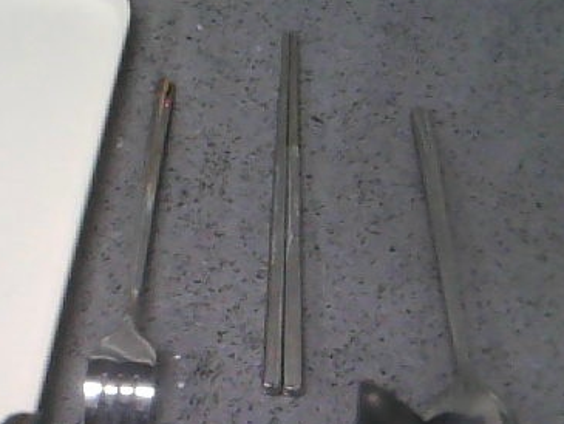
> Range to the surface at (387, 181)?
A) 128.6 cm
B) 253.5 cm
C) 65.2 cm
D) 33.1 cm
D
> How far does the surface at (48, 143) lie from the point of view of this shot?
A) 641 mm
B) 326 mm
B
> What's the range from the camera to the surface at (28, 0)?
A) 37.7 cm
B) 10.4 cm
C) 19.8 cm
A
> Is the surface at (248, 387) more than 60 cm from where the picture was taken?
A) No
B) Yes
A
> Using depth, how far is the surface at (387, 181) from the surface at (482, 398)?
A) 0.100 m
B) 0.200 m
A
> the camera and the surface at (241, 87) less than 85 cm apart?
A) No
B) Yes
B
